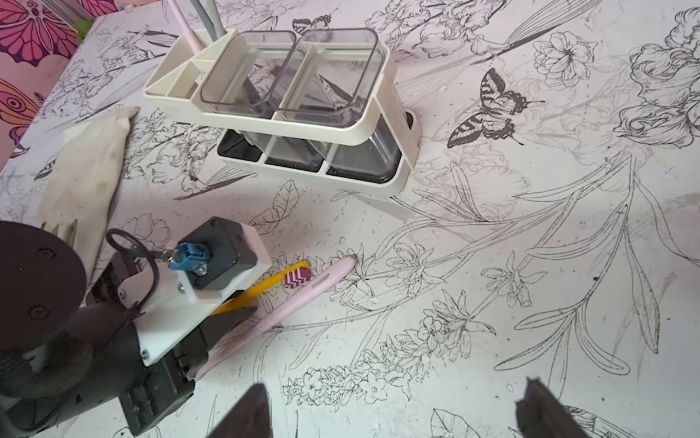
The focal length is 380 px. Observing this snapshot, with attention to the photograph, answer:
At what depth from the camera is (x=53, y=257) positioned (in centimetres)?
19.0

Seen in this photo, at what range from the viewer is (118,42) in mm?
690

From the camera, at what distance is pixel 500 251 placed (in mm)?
287

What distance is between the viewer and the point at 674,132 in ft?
0.862

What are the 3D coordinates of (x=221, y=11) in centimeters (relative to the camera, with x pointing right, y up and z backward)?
(-19.8, 30.4, -60.0)

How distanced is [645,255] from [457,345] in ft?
0.470

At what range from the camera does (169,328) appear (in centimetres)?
25.7

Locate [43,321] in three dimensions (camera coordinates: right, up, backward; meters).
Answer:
(-0.122, -0.037, -0.172)

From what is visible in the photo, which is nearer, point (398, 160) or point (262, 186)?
point (398, 160)

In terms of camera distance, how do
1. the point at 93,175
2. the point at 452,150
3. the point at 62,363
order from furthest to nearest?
the point at 93,175 → the point at 452,150 → the point at 62,363

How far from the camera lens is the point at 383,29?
438 millimetres

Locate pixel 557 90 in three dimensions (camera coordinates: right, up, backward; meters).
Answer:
(0.187, 0.108, -0.316)

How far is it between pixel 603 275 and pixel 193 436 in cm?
34.0

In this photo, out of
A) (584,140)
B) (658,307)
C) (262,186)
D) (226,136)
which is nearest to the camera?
(658,307)

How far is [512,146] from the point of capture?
0.315 meters

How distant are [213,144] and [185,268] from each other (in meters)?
0.269

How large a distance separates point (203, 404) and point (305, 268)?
132 mm

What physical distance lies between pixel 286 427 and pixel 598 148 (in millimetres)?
319

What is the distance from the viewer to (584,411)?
0.755 feet

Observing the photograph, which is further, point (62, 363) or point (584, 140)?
point (584, 140)

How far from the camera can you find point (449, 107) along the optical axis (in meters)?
0.357

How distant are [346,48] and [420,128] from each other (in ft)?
0.329

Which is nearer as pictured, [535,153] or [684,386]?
[684,386]
